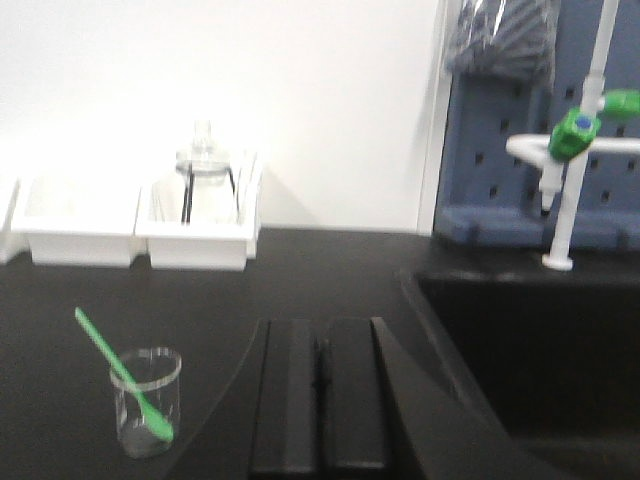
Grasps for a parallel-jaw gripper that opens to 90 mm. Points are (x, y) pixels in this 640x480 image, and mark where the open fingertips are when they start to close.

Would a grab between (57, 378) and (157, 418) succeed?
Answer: No

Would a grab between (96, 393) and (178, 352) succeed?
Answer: Yes

